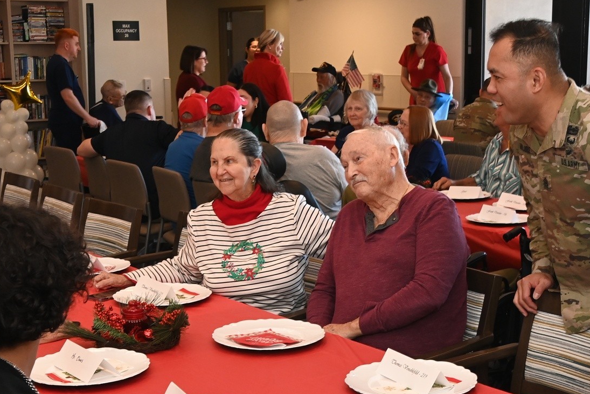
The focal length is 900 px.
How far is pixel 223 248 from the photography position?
3478mm

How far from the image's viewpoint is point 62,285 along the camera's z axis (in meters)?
1.65

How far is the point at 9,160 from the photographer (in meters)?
9.17

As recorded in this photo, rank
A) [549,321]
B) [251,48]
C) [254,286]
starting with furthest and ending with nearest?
[251,48]
[254,286]
[549,321]

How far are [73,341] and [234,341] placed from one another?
49 centimetres

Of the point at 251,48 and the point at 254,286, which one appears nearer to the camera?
the point at 254,286

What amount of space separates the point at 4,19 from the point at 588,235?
29.2 ft

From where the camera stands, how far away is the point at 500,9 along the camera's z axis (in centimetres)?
1118

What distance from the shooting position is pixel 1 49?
10.4 m

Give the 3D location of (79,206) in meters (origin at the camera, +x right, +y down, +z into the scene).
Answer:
(-1.09, 0.05, 4.62)

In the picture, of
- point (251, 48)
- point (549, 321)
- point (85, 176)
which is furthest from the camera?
point (251, 48)

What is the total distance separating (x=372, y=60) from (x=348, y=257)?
9799 millimetres

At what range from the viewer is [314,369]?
7.91ft

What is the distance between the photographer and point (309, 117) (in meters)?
9.50

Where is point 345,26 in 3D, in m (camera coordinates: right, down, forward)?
(0.72, -2.40, 12.97)

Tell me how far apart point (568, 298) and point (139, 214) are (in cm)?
213

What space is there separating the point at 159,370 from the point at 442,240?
1.06 m

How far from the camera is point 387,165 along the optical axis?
3.10m

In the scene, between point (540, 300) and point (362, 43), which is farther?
point (362, 43)

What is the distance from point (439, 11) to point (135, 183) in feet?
22.4

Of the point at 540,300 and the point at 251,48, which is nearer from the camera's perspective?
the point at 540,300

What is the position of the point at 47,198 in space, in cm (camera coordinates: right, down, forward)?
(-130, 1, 484)

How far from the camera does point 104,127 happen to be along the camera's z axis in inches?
344
